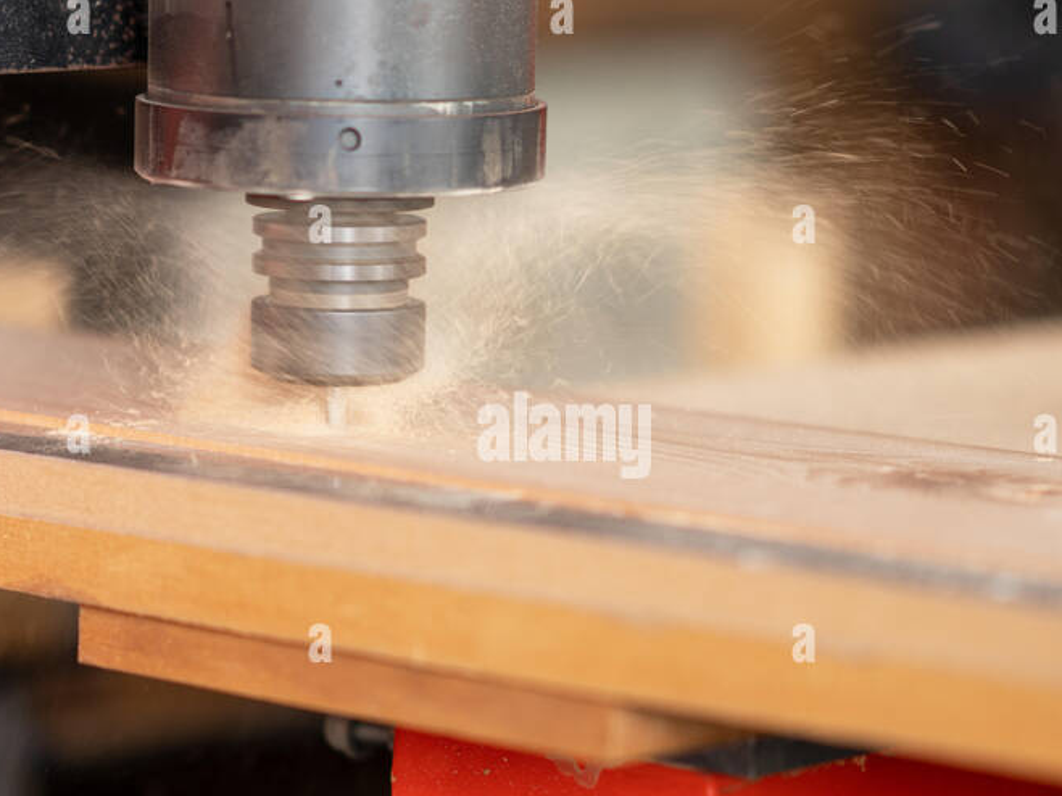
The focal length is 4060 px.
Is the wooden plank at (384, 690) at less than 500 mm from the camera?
No
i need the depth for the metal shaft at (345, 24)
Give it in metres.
About 1.205 m
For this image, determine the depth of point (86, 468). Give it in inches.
About 45.3 in
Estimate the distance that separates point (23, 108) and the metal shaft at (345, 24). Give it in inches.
About 10.9 in
